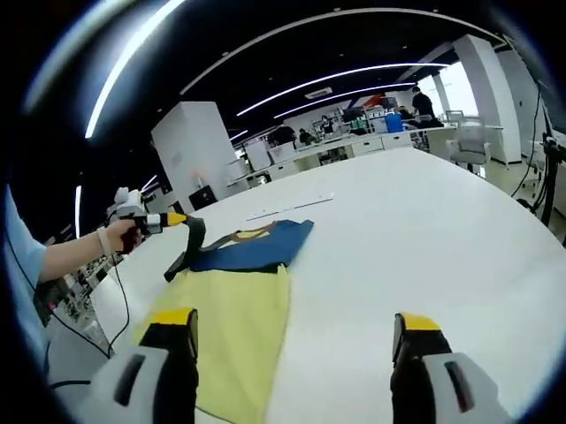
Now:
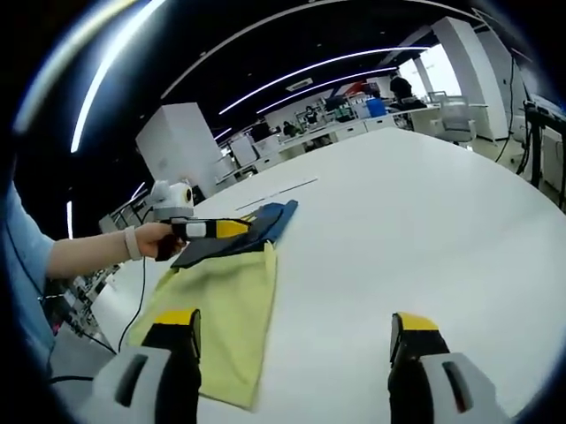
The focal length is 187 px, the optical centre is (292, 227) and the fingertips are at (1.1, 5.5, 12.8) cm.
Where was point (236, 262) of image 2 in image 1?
[247, 280]
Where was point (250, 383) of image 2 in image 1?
[260, 407]
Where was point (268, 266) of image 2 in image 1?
[281, 290]
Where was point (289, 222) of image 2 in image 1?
[304, 244]
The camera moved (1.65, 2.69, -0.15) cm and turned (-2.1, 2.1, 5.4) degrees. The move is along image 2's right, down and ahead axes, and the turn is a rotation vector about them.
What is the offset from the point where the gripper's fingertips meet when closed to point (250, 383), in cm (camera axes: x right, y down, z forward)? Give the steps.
Same point in image 1: (260, 407)
Lens distortion: too large to triangulate
Depth ≈ 11.6 cm
Right of the camera ≈ -3.6 cm
Down from the camera ≈ 13.6 cm
From the fingertips = (right, down, depth) − fingertips = (-3.6, 13.6, 11.6) − (1.1, 5.5, 12.8) = (-4.7, 8.1, -1.2) cm
Between the fingers? no
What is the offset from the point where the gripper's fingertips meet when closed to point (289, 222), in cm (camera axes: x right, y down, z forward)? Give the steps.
Same point in image 1: (304, 244)
Lens distortion: too large to triangulate
Depth ≈ 35.7 cm
Right of the camera = (x − centre x) × depth / focal length = (289 − 292) × 35.7 / 187 = -0.6 cm
Down from the camera = (y − centre y) × depth / focal length = (222 − 227) × 35.7 / 187 = -1.0 cm
From the fingertips = (right, down, depth) − fingertips = (-0.6, -1.0, 35.7) − (1.1, 5.5, 12.8) = (-1.7, -6.5, 22.9) cm
Between the fingers? no
